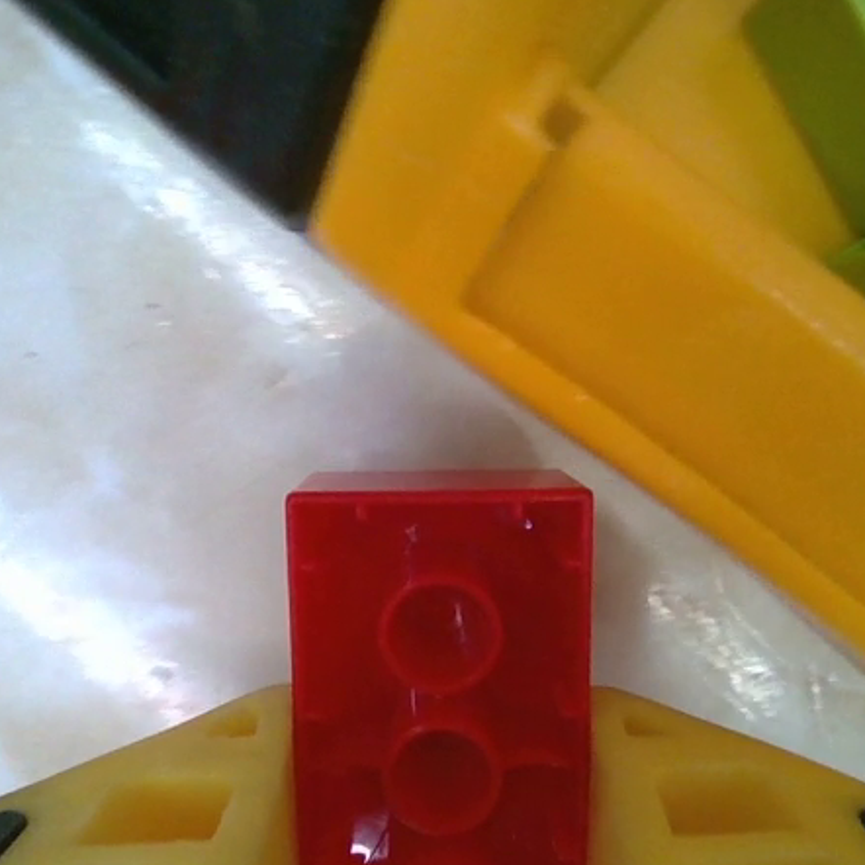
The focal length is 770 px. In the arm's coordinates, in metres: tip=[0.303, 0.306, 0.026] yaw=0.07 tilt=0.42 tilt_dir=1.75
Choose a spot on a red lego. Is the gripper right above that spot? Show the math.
Red lego: at (439, 584)
Spot straight below the gripper: (430, 731)
Offset right in the picture: about 0.001 m
Offset up in the picture: about 0.021 m
Picture right, in the arm's axes = (cos(yaw), sin(yaw)) = (cos(0.07), sin(0.07)) = (0.998, 0.070)
Picture up, in the arm's axes = (-sin(yaw), cos(yaw)) = (-0.070, 0.998)
Move = offset right * picture right + offset up * picture up = 0.001 * (0.998, 0.070) + 0.021 * (-0.070, 0.998) = (0.000, 0.021) m
Goal = tip + move = (0.303, 0.306) + (0.000, 0.021) = (0.303, 0.327) m
Length of the move = sqrt(0.000^2 + 0.021^2) = 0.021 m
Lined up (within 0.02 m)? 0.021 >= 0.02, so no
